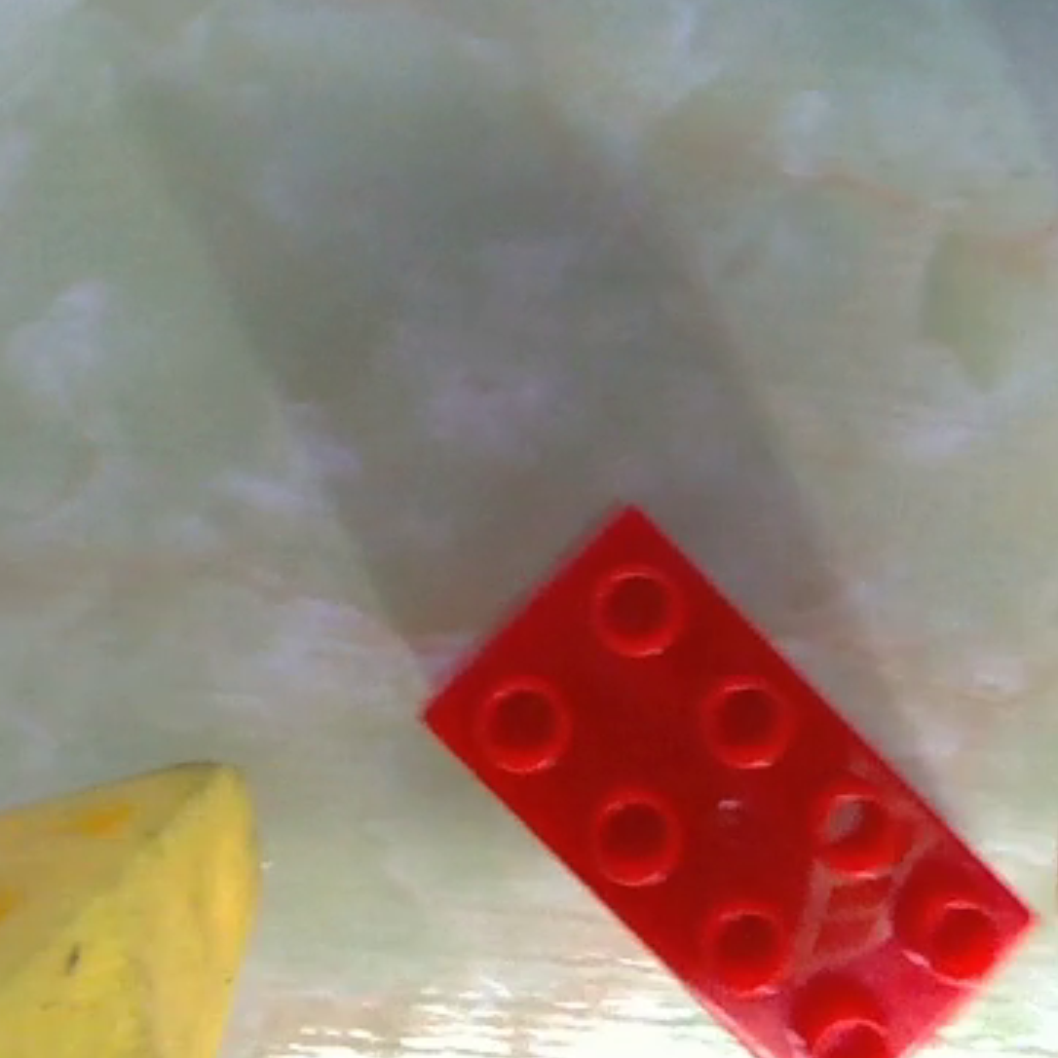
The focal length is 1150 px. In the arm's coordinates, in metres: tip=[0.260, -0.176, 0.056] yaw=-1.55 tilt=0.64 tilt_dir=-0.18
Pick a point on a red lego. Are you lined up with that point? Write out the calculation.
Red lego: pixel (717, 816)
Going straight down, the gripper lands at: (622, 707)
Offset right in the image: about 0.010 m
Offset up in the image: about -0.011 m
Image right, in the arm's axes = (cos(yaw), sin(yaw)) = (cos(-1.55), sin(-1.55)) = (0.021, -1.000)
Image up, in the arm's axes = (-sin(yaw), cos(yaw)) = (1.000, 0.021)
Move = offset right * image right + offset up * image up = 0.010 * (0.021, -1.000) + (-0.011) * (1.000, 0.021) = (-0.011, -0.010) m
New position = tip + move = (0.260, -0.176) + (-0.011, -0.010) = (0.249, -0.186) m
Distance to move = sqrt((-0.011)^2 + (-0.010)^2) = 0.015 m
Lined up (within 0.02 m)? 0.015 < 0.02, so yes
